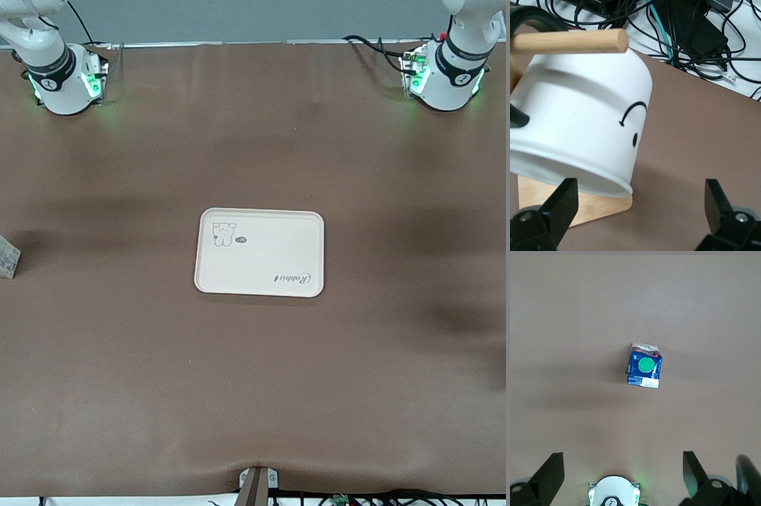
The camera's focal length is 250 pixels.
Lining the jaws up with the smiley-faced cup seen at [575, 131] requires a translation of 3 centimeters left and 5 centimeters up.
